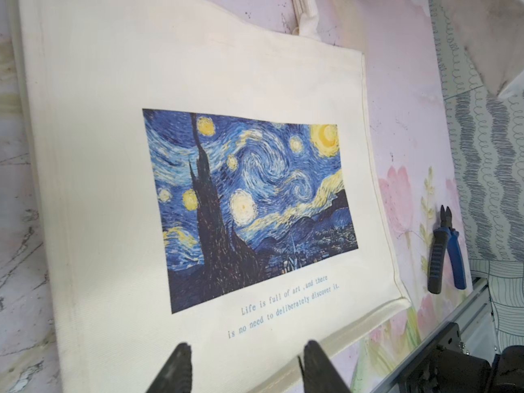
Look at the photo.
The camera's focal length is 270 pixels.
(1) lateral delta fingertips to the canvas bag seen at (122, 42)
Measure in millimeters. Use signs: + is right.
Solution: -93
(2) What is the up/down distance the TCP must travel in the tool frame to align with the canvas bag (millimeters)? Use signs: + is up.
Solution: 96
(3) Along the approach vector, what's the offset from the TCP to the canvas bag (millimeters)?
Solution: 169
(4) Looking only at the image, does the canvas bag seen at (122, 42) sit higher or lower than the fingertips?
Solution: higher
